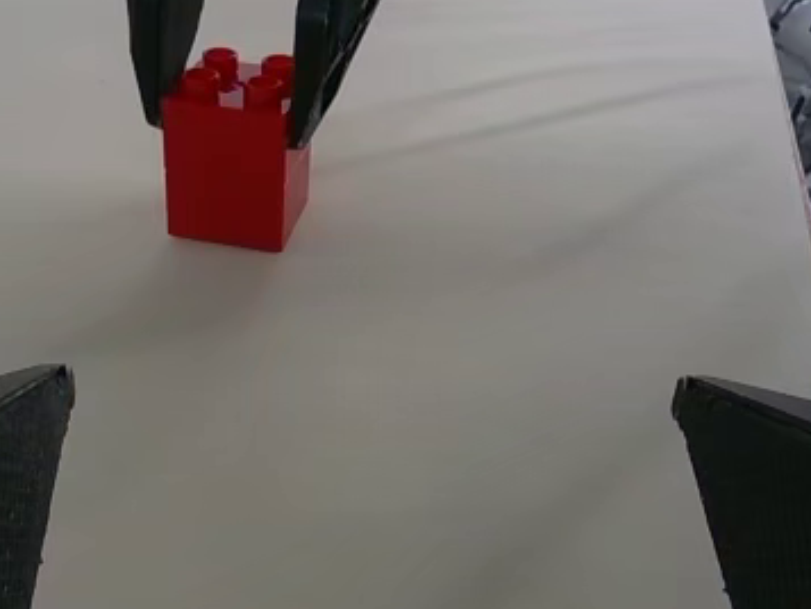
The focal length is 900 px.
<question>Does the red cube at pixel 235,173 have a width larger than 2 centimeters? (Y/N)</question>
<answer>Y</answer>
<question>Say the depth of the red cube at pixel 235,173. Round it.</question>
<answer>22 centimeters</answer>
